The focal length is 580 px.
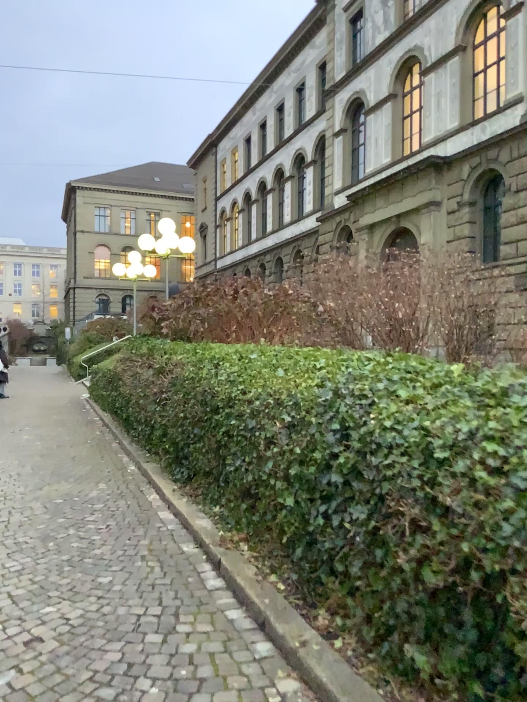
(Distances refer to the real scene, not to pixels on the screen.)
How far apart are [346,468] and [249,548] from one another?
120 centimetres

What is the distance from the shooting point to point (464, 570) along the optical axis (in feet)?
6.77

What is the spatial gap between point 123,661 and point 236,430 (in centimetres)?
197

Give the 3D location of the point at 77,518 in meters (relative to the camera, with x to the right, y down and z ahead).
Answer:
(-1.51, 1.43, 4.74)

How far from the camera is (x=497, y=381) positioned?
268 centimetres

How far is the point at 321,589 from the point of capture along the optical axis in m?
3.05

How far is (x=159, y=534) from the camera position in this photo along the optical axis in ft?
14.3

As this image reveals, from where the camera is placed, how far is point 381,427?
9.09 ft

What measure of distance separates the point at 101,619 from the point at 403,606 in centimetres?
162

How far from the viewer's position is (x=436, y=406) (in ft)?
8.76

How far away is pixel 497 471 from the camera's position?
2.14m

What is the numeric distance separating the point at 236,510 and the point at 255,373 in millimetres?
1074

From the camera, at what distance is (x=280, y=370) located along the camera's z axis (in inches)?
171

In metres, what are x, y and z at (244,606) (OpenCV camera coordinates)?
(-0.10, 1.43, 3.17)

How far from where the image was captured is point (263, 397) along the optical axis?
4121mm

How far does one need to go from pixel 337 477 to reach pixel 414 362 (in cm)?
87

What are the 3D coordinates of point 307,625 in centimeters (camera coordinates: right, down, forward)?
(22, 138, 283)

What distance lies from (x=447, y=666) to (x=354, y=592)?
66 cm
